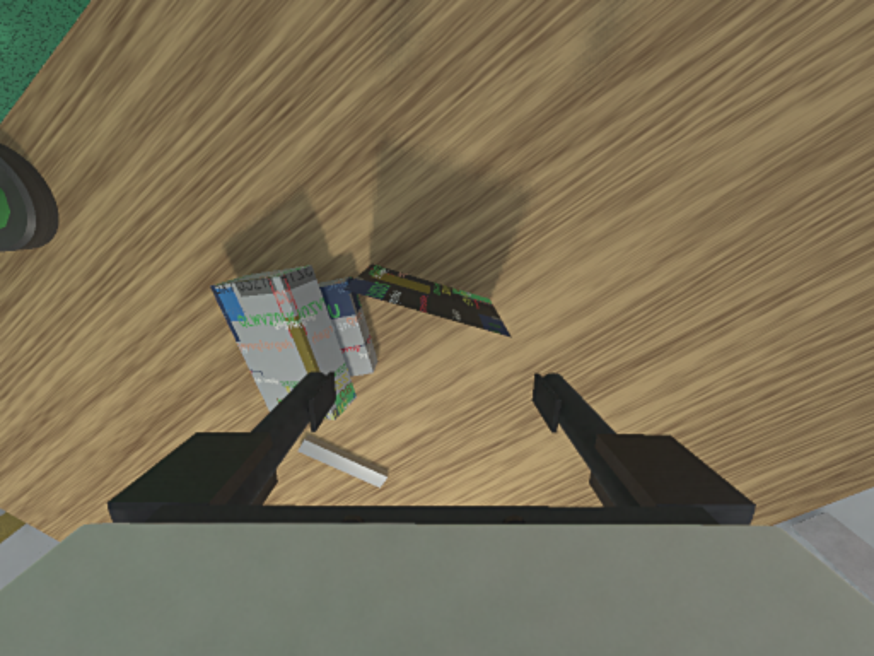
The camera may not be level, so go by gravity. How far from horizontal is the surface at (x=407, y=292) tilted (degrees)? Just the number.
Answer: 90
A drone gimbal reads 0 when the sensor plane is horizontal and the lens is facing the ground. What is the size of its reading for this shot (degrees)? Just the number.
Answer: 22
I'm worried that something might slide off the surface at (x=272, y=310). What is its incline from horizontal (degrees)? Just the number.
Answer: 21
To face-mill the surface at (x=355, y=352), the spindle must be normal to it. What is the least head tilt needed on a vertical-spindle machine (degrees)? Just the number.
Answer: 1
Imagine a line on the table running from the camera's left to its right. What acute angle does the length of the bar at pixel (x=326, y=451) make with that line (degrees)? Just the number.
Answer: 32
